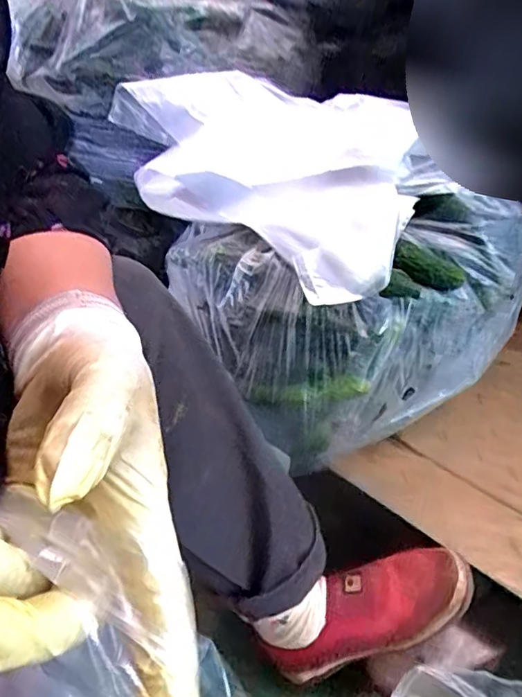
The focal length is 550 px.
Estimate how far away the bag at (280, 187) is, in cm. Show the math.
Endpoints: (111, 121), (412, 121)
Real size ≈ 31.6 cm
Size in pixels = 412 - 111 = 301 px
Distance from the camera = focal length × real size / size in pixels = 550 × 31.6 / 301 = 57.7 cm
